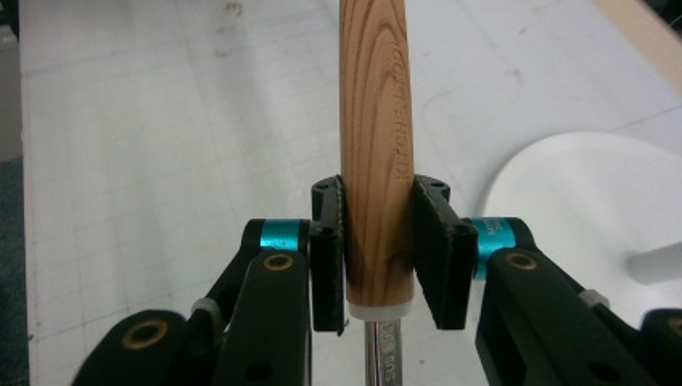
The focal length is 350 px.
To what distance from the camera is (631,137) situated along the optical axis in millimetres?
276

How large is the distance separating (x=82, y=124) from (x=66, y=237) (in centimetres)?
8.5

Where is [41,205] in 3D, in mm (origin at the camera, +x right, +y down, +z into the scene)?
(-193, 8, 223)

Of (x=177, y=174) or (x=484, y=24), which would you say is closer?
(x=177, y=174)

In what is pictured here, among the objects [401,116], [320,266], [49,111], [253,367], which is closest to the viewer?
[253,367]

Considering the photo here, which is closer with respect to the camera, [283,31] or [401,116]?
[401,116]

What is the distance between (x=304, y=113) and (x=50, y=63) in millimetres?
203

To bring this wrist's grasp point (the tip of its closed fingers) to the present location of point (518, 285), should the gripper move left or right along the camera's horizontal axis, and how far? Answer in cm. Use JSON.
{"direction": "right", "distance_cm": 2.1}

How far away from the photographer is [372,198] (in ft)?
0.294

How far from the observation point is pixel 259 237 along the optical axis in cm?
7.6

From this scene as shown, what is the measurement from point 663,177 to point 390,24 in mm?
267

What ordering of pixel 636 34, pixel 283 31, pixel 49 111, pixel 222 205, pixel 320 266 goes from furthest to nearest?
pixel 636 34, pixel 283 31, pixel 49 111, pixel 222 205, pixel 320 266

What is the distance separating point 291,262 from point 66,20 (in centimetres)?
35.1

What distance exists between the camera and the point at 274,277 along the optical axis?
6.3 centimetres

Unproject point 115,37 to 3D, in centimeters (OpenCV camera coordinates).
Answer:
(-18.6, -12.8, 28.6)

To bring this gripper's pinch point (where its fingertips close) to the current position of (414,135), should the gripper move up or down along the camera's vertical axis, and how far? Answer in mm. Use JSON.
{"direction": "up", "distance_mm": 49}

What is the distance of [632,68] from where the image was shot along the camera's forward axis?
1.015 ft

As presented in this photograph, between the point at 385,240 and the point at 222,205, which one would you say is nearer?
the point at 385,240

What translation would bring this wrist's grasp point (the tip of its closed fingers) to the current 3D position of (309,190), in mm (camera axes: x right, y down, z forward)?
(-30, -8, 127)

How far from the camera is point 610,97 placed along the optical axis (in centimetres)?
29.3

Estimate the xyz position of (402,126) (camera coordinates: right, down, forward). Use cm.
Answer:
(1.7, -1.8, 9.5)

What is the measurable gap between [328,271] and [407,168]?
37 mm

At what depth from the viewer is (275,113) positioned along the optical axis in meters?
0.264

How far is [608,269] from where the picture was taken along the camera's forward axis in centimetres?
21.6

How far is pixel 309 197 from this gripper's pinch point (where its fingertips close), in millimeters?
128

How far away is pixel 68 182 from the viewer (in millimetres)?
231

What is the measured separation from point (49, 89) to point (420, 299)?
30.8 cm
